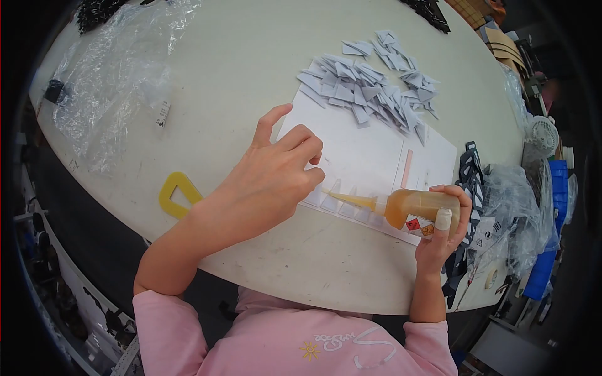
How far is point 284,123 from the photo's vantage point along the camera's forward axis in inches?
10.50

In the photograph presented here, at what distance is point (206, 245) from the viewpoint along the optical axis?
0.161 meters

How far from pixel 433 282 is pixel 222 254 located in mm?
335

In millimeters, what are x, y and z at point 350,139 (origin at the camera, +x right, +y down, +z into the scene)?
(67, -75, 284)

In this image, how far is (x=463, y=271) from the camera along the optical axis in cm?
37.0

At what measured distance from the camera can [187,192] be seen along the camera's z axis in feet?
0.755

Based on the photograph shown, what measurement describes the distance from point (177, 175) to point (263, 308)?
28.2 cm

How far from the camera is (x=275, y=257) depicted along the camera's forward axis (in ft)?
0.855

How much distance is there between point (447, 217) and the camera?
175 mm

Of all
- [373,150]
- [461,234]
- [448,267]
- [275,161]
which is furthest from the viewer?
[448,267]

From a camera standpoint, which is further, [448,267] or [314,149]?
[448,267]

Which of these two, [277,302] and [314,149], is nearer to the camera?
[314,149]

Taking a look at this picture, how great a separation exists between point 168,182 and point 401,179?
0.372m

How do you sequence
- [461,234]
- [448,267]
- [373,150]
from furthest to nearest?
[448,267] → [373,150] → [461,234]

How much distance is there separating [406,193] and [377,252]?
0.420ft

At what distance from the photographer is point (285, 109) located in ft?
0.630

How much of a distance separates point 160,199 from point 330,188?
0.255 m

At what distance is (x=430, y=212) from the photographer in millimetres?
196

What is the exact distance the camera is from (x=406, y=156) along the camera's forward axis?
0.311m

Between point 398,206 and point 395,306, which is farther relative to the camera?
point 395,306

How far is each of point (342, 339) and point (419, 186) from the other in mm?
295

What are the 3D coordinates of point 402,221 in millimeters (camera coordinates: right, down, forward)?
(119, 41, 216)

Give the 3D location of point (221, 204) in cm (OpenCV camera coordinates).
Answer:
(-7.7, 1.4, 16.0)
